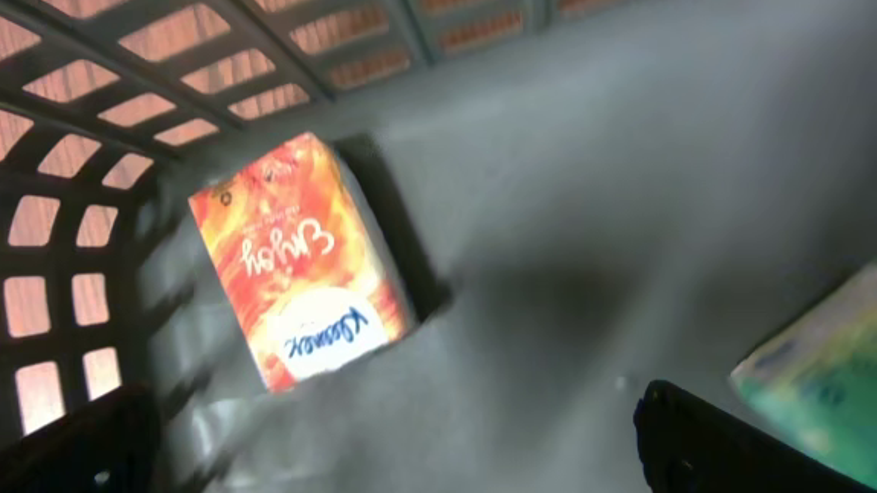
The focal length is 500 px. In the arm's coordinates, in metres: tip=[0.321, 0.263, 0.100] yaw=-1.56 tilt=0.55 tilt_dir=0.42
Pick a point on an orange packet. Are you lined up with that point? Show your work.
Orange packet: at (313, 292)
Going straight down, the gripper lands at: (444, 345)
Gap right in the picture ≈ -0.037 m
Gap up in the picture ≈ 0.019 m
Picture right, in the arm's axes = (cos(yaw), sin(yaw)) = (cos(-1.56), sin(-1.56)) = (0.011, -1.000)
Picture up, in the arm's axes = (-sin(yaw), cos(yaw)) = (1.000, 0.011)
Move = gap right × picture right + gap up × picture up = -0.037 × (0.011, -1.000) + 0.019 × (1.000, 0.011) = (0.019, 0.037) m
Goal = tip + move = (0.321, 0.263) + (0.019, 0.037) = (0.340, 0.300) m
Length of the move = √(0.019² + 0.037²) = 0.042 m
Lined up (within 0.02 m)? 0.042 ≥ 0.02, so no
